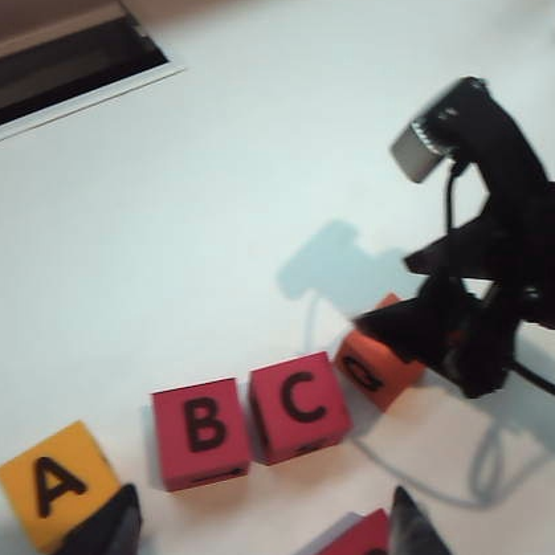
What's the camera depth reading for the pink cube located at (300, 405)?
Answer: 0.364 meters
Does the yellow-orange cube located at (53, 485) lie left or right of the jaws?
Answer: left
how much further forward from fingertips to the yellow-orange cube located at (53, 485)
Answer: 0.162 meters
